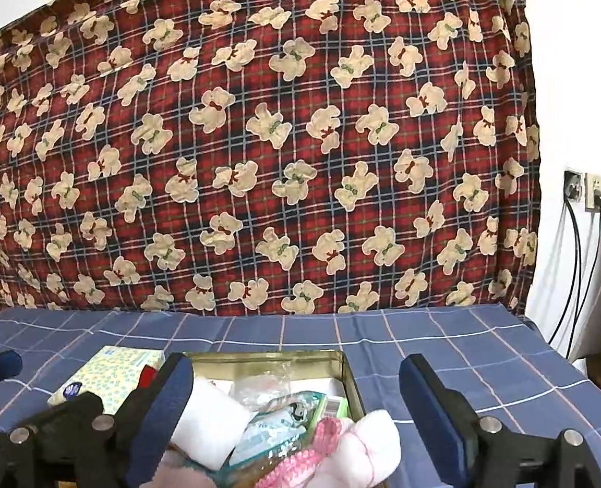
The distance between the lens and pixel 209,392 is 21 centimeters.
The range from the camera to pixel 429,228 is 54 centimeters.
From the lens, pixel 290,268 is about 56 centimeters away.
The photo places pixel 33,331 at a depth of 45 centimeters.
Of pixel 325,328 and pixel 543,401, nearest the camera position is pixel 543,401.
